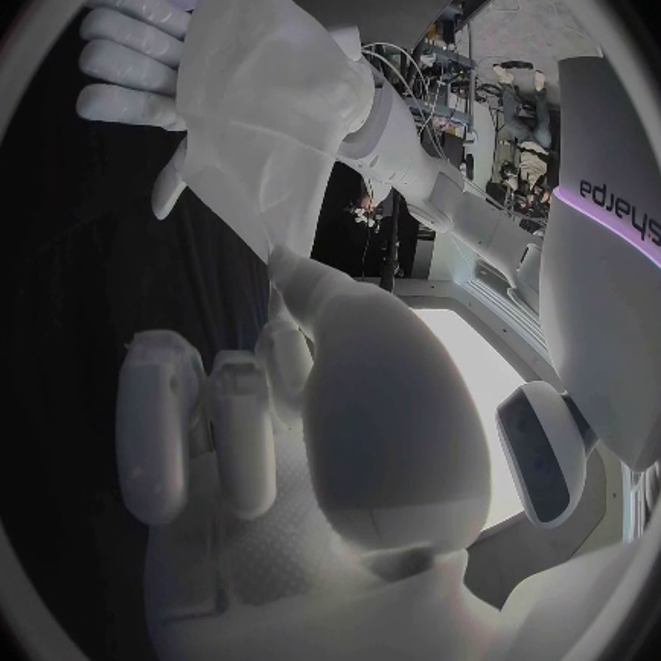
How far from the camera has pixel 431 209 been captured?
0.369m

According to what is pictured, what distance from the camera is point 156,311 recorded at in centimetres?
60.0

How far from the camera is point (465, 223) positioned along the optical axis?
360 millimetres

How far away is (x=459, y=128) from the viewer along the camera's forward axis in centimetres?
96.6

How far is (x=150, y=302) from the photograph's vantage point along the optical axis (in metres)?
0.568

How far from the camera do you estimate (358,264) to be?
279.9 centimetres

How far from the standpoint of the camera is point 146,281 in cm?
54.7

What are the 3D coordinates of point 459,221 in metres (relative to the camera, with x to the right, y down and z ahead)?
(0.277, -0.186, 0.368)

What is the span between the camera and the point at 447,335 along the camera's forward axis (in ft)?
6.968

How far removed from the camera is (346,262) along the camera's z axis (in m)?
2.792
